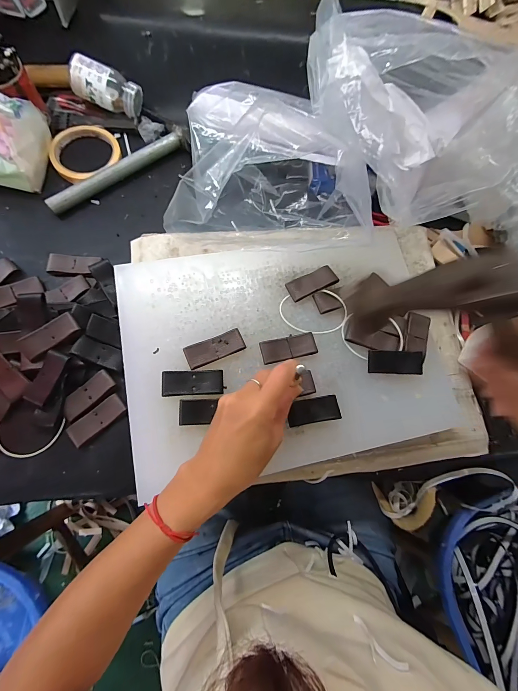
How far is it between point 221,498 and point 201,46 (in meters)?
0.595

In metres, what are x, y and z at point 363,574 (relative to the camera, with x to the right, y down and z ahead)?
(0.132, 0.291, 0.379)

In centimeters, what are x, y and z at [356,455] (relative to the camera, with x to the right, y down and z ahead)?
(11.1, 12.5, 34.0)

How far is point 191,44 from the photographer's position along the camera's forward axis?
43.4 cm

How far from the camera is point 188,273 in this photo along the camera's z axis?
0.351 m

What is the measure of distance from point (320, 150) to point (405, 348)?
25.5cm

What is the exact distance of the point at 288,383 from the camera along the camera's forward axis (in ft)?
0.788

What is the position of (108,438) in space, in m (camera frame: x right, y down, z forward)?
(-0.168, 0.103, 0.331)

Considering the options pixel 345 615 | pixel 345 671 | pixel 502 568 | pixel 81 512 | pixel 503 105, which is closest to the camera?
pixel 345 671

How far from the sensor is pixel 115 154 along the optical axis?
434 millimetres

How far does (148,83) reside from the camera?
451 millimetres

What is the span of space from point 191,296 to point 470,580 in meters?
0.540

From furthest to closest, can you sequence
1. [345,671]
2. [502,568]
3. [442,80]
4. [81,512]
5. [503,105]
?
1. [81,512]
2. [502,568]
3. [442,80]
4. [503,105]
5. [345,671]

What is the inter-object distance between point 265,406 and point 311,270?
0.203m

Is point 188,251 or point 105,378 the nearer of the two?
point 105,378

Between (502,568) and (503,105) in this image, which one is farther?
(502,568)

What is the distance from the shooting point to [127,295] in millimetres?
336

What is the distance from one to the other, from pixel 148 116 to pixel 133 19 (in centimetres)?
11.5

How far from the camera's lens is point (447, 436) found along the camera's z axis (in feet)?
1.157

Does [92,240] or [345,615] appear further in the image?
[92,240]

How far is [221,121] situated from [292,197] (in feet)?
0.442

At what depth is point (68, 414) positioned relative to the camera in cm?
33.1

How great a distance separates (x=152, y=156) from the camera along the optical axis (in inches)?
16.89
